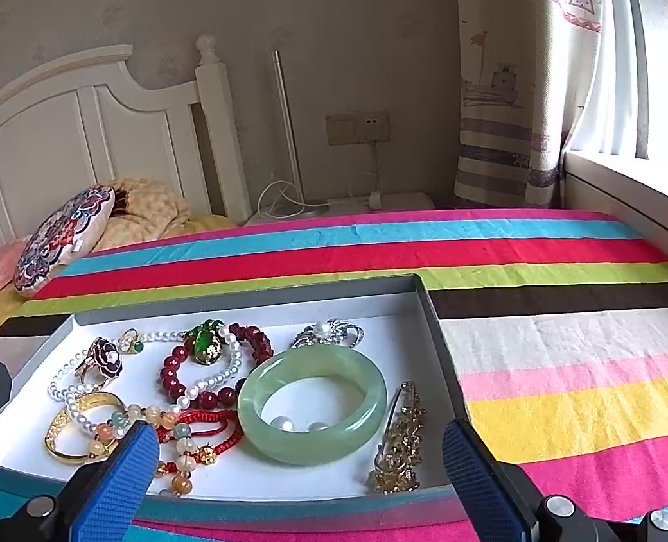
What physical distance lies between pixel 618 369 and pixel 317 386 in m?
0.20

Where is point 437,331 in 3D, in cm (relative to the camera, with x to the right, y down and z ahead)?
(5.9, 3.3, 21.9)

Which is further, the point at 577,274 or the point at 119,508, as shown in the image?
the point at 577,274

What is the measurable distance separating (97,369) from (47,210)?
1363 millimetres

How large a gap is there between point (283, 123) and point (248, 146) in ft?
0.46

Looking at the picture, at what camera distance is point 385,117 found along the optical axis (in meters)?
1.07

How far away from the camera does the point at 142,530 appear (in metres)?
0.14

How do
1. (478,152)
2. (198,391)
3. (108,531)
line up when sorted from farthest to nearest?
(478,152)
(198,391)
(108,531)

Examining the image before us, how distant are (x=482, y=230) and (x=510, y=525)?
410 millimetres

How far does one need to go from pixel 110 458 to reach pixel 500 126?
34.05 inches

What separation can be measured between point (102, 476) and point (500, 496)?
0.297ft

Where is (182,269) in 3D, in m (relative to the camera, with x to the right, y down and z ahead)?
(-0.172, -0.004, 0.432)

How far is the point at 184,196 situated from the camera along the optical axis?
117.8 centimetres

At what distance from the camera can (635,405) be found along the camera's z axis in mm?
176

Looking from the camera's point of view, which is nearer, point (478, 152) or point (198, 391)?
point (198, 391)

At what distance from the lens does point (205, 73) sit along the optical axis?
99.7 centimetres

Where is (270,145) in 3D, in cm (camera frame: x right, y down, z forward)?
(-18.0, -37.5, 112.3)

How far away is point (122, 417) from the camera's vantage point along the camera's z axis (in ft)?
0.62

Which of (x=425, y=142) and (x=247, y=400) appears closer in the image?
(x=247, y=400)

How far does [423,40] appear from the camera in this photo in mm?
968

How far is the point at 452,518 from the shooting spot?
136 millimetres

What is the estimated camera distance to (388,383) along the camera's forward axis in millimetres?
220

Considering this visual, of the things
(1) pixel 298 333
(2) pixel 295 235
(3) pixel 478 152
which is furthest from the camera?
(3) pixel 478 152
